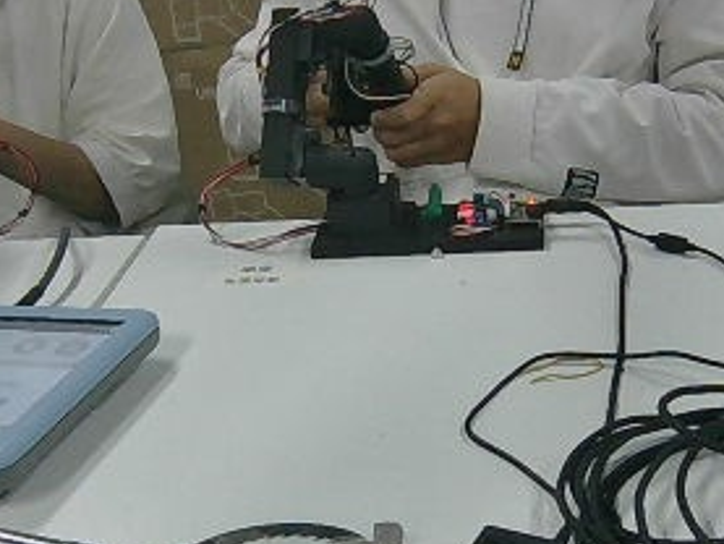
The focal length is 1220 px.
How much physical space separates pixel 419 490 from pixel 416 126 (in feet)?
1.77

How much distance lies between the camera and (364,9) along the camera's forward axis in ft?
3.65

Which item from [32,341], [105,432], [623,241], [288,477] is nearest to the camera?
[288,477]

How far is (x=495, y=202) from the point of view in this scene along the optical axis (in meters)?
1.04

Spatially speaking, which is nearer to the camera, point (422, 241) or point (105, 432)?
point (105, 432)

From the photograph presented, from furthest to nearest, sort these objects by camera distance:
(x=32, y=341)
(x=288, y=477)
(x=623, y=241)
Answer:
(x=623, y=241) → (x=32, y=341) → (x=288, y=477)

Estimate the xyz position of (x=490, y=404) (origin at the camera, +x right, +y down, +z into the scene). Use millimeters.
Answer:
(84, 86, 789)

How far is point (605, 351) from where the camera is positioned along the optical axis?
32.87 inches

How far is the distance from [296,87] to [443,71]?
180mm

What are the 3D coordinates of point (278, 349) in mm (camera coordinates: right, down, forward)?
(-61, 57, 890)

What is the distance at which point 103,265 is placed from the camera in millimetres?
1068

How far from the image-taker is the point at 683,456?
2.307 feet

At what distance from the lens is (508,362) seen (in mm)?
838

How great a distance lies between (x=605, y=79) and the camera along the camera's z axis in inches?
48.14

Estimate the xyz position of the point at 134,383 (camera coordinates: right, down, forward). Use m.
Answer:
(-0.161, 0.079, 0.866)

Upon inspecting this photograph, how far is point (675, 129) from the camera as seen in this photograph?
3.950 ft

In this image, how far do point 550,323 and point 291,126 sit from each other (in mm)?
305

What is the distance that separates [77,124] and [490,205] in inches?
22.66

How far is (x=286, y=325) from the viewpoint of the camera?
3.031ft

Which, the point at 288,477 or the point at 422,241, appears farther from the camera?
the point at 422,241

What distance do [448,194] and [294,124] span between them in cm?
18.5

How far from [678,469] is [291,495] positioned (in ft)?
0.75

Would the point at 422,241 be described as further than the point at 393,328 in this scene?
Yes
